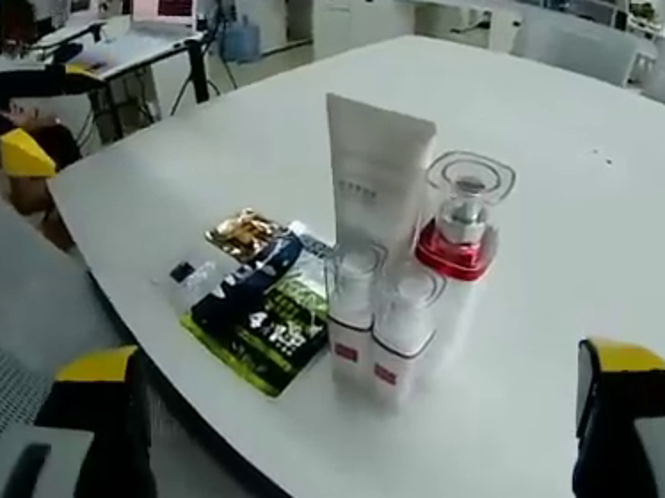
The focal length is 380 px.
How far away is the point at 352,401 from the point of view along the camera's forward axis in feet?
0.818

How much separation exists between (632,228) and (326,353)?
0.385 m

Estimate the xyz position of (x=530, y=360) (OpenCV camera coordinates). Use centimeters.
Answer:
(15.1, 9.3, 25.6)

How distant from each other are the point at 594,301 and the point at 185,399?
1.167 ft

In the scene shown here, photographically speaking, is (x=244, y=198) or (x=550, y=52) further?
(x=550, y=52)

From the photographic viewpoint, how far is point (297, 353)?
0.277 m

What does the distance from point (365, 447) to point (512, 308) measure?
0.171m

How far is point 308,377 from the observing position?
26.4cm

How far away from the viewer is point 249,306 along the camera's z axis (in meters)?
0.311

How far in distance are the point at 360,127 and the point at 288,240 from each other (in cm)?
21.5

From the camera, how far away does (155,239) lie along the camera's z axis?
379mm

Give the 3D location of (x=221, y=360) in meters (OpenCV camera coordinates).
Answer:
(-0.086, 0.088, 0.275)

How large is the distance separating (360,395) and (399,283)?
118 mm

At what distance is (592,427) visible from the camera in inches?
2.59

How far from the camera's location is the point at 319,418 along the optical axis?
0.787 ft

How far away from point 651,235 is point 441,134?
34.4 cm

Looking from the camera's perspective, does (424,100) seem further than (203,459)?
Yes

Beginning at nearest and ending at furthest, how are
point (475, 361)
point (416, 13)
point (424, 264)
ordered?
point (424, 264)
point (475, 361)
point (416, 13)

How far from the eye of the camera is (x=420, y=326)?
0.582 ft

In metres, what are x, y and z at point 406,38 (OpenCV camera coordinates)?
(0.234, -0.676, 1.056)

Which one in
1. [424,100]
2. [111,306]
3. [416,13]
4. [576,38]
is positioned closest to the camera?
[111,306]

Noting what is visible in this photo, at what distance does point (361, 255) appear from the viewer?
0.188 metres

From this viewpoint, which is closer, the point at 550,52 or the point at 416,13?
the point at 550,52
